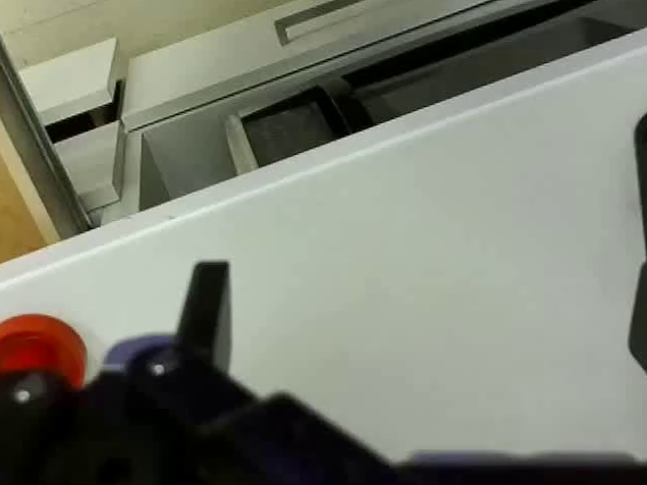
**Question:** So how far away from us is the spot at pixel (580, 376) in this picture? Write numbers in words.
**Answer:** Sixty-six centimetres.

**Question:** Which lies at a shorter distance from the camera: the spot at pixel (189, 5) or the spot at pixel (175, 207)?
**Answer:** The spot at pixel (175, 207).

**Question:** From where this photo was taken, how far away is the spot at pixel (205, 129)? Write numbers in words.
**Answer:** Eighty-nine centimetres.

**Question:** What depth does the camera see the spot at pixel (401, 222) at? Write numbers in words.
**Answer:** Fifty-six centimetres.

**Question:** Which of the two, the spot at pixel (107, 400) or the spot at pixel (306, 187), is further from the camera?
**Answer:** The spot at pixel (306, 187).

**Question:** The spot at pixel (175, 207) is how far from the spot at pixel (306, 187)? Write numbers in words.
**Answer:** Nine centimetres.

